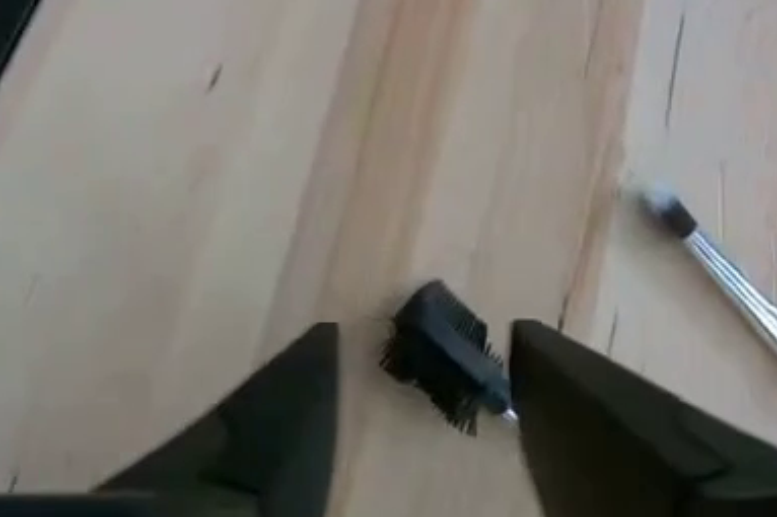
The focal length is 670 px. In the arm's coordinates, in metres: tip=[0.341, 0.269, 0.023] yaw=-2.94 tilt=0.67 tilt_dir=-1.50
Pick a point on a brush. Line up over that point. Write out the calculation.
Brush: at (441, 359)
Going straight down, the gripper lands at: (414, 379)
Gap right in the image ≈ 0.005 m
Gap up in the image ≈ 0.004 m
Image right, in the arm's axes = (cos(yaw), sin(yaw)) = (cos(-2.94), sin(-2.94)) = (-0.980, -0.200)
Image up, in the arm's axes = (-sin(yaw), cos(yaw)) = (0.200, -0.980)
Move = gap right * image right + gap up * image up = 0.005 * (-0.980, -0.200) + 0.004 * (0.200, -0.980) = (-0.004, -0.005) m
New position = tip + move = (0.341, 0.269) + (-0.004, -0.005) = (0.337, 0.264) m
Length of the move = sqrt((-0.004)^2 + (-0.005)^2) = 0.006 m
Lined up already (within 0.02 m)? 0.006 < 0.02, so yes
